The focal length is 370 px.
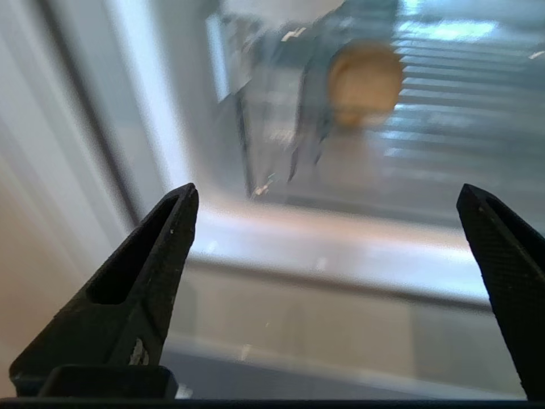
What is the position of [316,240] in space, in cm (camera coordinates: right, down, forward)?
(3.0, 2.4, 25.1)

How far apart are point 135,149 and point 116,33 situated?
0.232 ft

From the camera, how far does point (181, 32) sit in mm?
183

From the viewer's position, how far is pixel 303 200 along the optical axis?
0.249 m

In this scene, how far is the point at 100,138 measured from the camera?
0.266m

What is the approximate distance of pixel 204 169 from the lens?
9.40 inches

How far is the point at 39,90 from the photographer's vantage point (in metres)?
0.243

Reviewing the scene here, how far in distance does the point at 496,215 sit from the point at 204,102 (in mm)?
164

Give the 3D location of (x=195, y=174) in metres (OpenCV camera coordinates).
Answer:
(-0.049, -0.020, 0.239)

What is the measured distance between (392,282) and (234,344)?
116mm

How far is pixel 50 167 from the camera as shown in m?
0.298

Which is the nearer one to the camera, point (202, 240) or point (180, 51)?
point (180, 51)

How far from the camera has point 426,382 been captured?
0.215m

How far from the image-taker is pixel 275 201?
250 mm

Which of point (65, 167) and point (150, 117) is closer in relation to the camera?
point (150, 117)

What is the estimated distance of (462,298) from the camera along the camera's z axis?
0.248 meters

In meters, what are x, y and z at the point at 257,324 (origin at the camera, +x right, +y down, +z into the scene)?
(-0.010, 0.079, 0.245)

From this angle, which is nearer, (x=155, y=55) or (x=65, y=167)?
(x=155, y=55)

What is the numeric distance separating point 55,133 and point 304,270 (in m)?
0.201

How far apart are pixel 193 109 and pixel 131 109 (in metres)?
0.034

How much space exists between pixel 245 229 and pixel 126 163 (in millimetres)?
88
